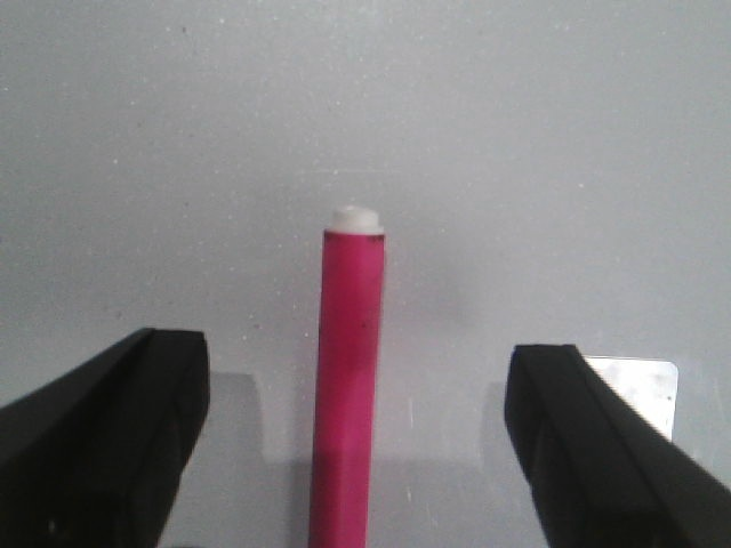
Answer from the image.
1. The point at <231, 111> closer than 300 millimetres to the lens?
yes
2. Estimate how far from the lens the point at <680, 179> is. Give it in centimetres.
15.2 centimetres
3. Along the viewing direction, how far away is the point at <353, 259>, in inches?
5.6 inches
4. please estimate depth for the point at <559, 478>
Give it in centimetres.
8.1 centimetres
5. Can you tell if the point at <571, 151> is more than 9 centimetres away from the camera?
yes
